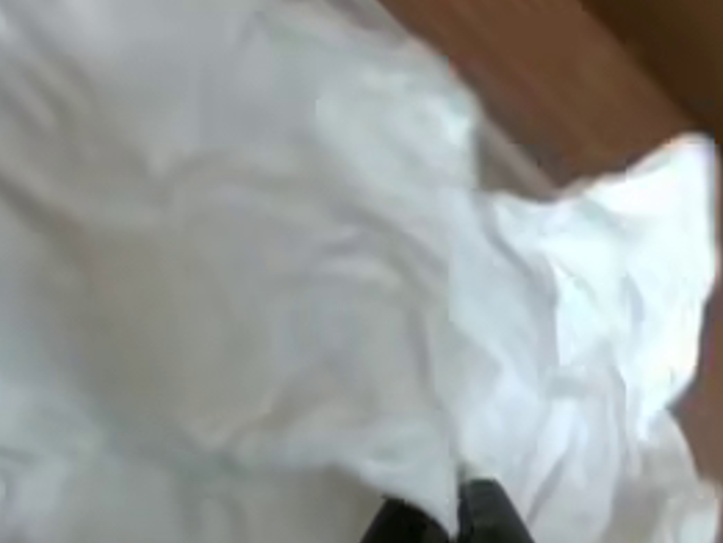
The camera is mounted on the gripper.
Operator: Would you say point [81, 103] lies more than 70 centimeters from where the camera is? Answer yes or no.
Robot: no
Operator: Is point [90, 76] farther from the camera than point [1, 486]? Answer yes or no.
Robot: yes
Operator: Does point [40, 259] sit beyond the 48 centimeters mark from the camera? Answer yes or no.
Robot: no
